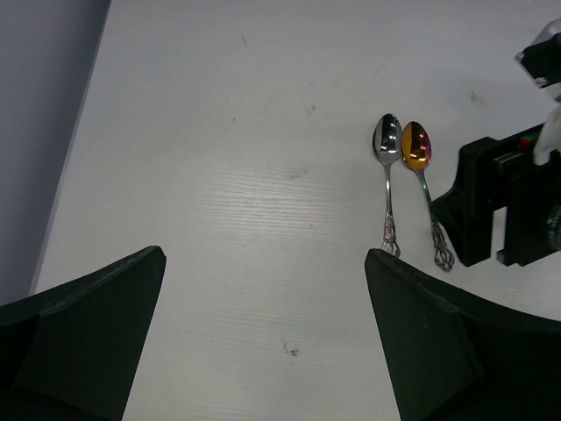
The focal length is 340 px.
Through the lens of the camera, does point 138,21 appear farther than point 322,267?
Yes

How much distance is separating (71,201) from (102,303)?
353 millimetres

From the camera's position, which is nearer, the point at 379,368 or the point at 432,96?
the point at 379,368

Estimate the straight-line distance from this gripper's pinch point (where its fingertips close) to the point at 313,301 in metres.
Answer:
0.216

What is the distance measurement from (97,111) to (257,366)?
355 mm

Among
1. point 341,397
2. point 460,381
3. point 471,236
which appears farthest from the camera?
point 341,397

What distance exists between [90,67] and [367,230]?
424 millimetres

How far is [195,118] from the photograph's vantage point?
0.411 m

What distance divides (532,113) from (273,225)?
0.324 m

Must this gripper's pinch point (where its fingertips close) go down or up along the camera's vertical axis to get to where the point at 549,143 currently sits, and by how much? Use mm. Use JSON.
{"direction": "up", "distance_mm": 59}

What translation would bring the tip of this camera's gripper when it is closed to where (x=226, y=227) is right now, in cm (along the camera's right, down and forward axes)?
(-4.9, -0.4, 22.5)

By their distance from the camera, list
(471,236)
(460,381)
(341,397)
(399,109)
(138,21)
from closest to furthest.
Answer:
(460,381), (471,236), (341,397), (399,109), (138,21)

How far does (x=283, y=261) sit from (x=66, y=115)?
34.5cm

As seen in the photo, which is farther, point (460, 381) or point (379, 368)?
point (379, 368)

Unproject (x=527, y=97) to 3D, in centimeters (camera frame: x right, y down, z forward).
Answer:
(29.2, -13.8, 39.4)

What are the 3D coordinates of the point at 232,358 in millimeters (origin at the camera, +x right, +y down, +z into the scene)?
(-44, 141, 339)

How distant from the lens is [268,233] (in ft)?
1.213

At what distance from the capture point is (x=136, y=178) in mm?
396

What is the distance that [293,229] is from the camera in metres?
0.370

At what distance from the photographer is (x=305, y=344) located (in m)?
0.339

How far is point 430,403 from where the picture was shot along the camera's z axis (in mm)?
88

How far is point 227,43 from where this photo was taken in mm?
438

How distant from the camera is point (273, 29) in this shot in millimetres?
439

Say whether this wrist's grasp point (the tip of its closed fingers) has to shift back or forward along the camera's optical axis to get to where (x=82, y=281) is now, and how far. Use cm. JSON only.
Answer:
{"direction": "back", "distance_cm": 4.8}

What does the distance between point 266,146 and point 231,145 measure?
0.041 m

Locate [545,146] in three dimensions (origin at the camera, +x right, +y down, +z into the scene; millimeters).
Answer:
(155, -40, 195)

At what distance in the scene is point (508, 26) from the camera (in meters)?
0.421
